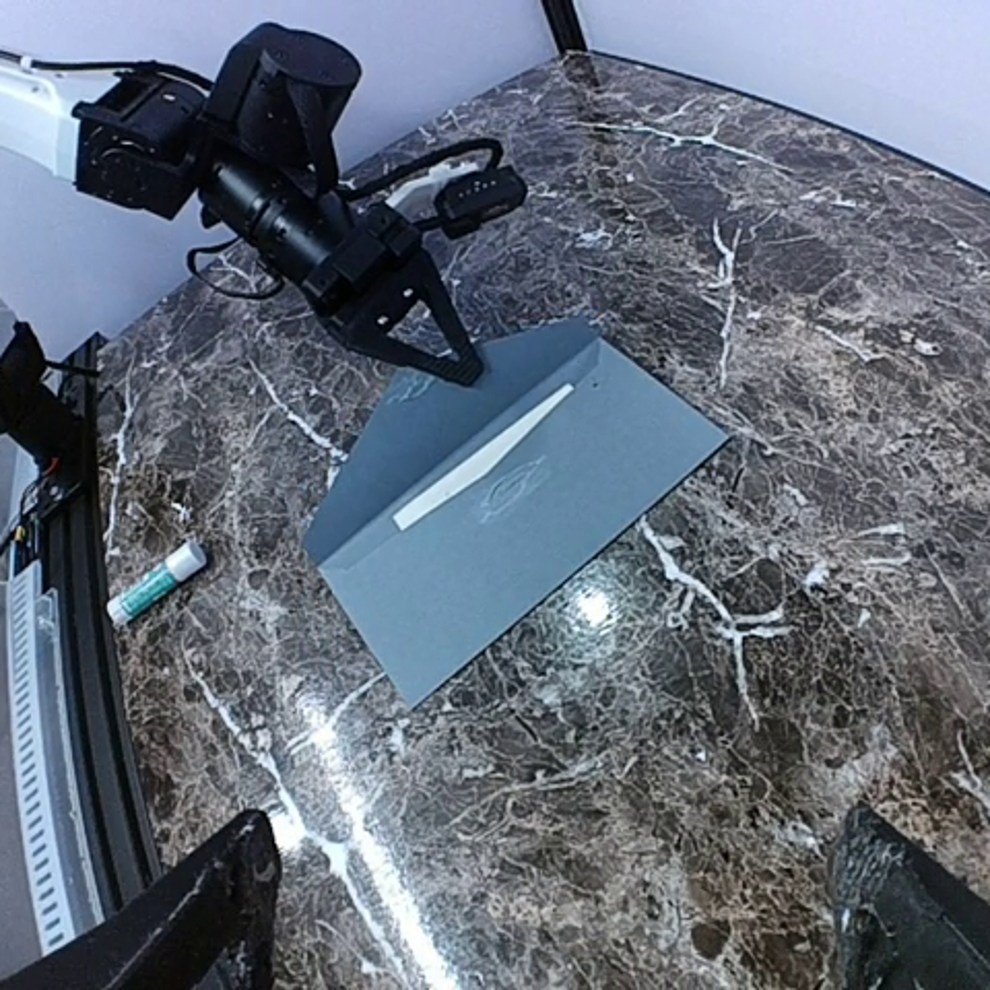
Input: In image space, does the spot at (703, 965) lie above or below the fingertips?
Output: Below
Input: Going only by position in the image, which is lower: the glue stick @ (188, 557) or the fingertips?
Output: The fingertips
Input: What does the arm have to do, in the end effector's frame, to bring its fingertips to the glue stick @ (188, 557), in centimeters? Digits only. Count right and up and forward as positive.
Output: [-24.3, -13.4, 30.6]
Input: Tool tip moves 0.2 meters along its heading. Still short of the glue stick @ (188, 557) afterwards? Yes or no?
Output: Yes
